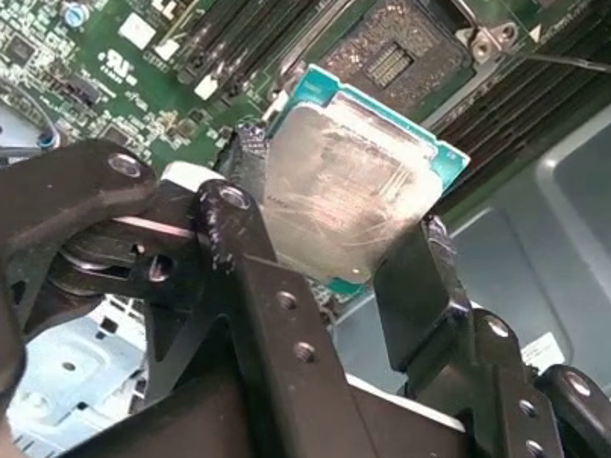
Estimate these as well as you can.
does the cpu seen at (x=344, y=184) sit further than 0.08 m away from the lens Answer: Yes.
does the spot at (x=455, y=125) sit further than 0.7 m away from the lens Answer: No.
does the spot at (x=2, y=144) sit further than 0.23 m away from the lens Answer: Yes.
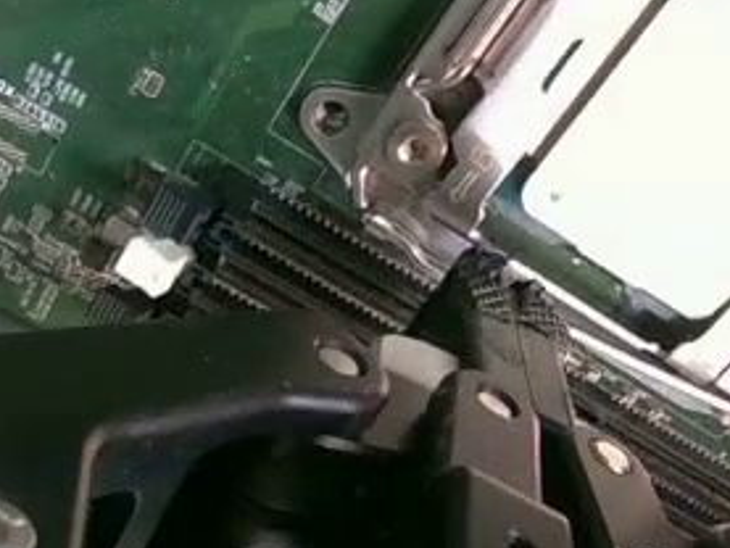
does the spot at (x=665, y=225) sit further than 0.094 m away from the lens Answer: Yes.
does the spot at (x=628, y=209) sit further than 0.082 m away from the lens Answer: Yes.
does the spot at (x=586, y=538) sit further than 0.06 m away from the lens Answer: Yes.
